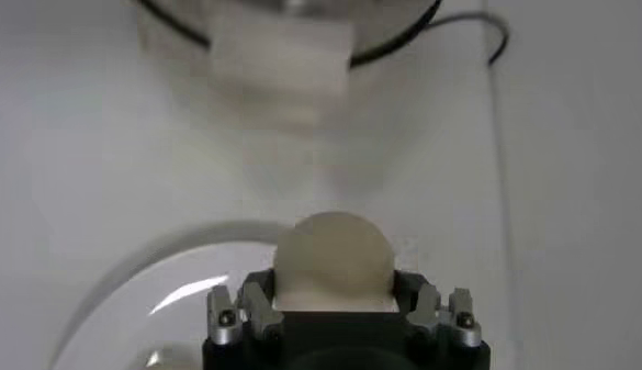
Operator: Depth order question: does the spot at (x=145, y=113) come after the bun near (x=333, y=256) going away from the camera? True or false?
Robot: true
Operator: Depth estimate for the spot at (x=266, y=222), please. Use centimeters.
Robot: 40.1 cm
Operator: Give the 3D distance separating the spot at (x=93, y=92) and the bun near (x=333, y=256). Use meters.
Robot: 0.339 m
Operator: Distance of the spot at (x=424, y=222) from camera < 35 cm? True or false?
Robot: false
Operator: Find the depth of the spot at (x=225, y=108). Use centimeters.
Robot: 41.9 cm
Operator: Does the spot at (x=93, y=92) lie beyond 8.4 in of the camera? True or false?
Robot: true
